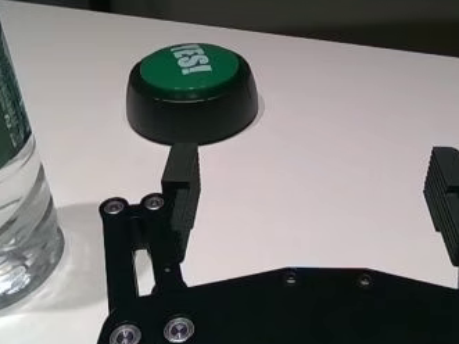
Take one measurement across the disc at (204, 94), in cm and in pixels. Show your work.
True span: about 8.1 cm
Opposite edges: (126, 94), (257, 94)
Apparent span = 257 - 126 = 131 px
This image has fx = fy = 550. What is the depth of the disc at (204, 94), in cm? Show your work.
Depth = focal length * true span / apparent span = 550 * 8.1 / 131 = 34.0 cm
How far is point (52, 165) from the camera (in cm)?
31.6
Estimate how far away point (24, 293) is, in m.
0.228
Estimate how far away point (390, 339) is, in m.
0.101
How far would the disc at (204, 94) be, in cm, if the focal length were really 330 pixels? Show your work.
Depth = focal length * true span / apparent span = 330 * 8.1 / 131 = 20.4 cm
